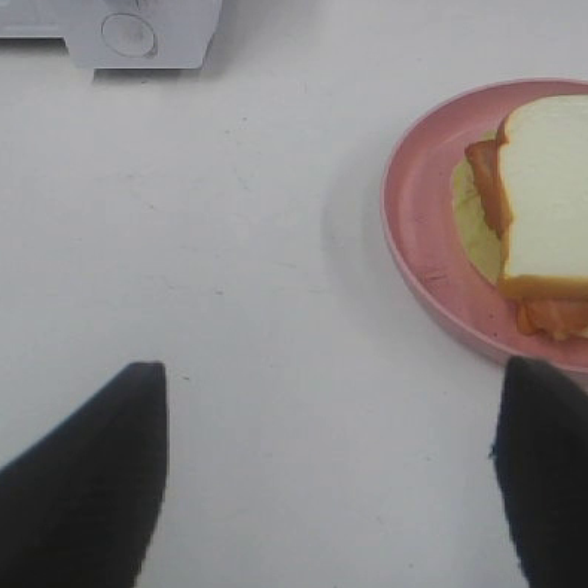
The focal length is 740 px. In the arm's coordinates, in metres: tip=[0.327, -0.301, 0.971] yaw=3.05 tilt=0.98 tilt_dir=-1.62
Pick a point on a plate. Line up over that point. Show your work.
Plate: pixel (429, 241)
Going straight down, the gripper lands: below the picture
Offset right in the picture ≈ 0.051 m
Offset up in the picture ≈ 0.192 m
Picture right, in the arm's axes = (cos(yaw), sin(yaw)) = (cos(3.05), sin(3.05)) = (-0.996, 0.091)
Picture up, in the arm's axes = (-sin(yaw), cos(yaw)) = (-0.091, -0.996)
Move = offset right × picture right + offset up × picture up = 0.051 × (-0.996, 0.091) + 0.192 × (-0.091, -0.996) = (-0.068, -0.187) m
Goal = tip + move = (0.327, -0.301) + (-0.068, -0.187) = (0.259, -0.488) m
Length of the move = √((-0.068)² + (-0.187)²) = 0.199 m
Lined up before moving (within 0.02 m)? 0.199 ≥ 0.02, so no
